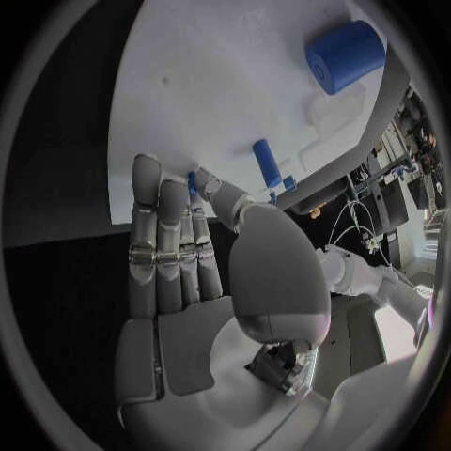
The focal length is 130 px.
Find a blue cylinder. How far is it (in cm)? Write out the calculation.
Location: (268, 166)
Endpoints: (259, 141), (275, 185)
Apparent size = √((275 − 259)² + (185 − 141)²) = 47 px
Physical size ≈ 4.1 cm
Depth = focal length × physical size / apparent size = 130 × 4.1 / 47 = 11.3 cm
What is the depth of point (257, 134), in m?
0.116
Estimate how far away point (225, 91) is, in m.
0.068
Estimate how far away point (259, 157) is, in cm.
11.6
